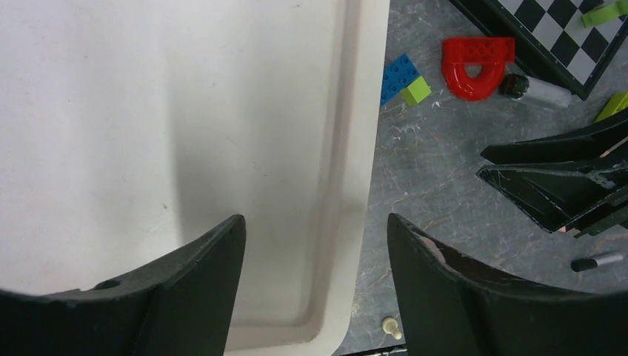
To grasp the blue brick, the jaws have to slide right.
The axial distance from the jaws to the blue brick is 25.5cm.
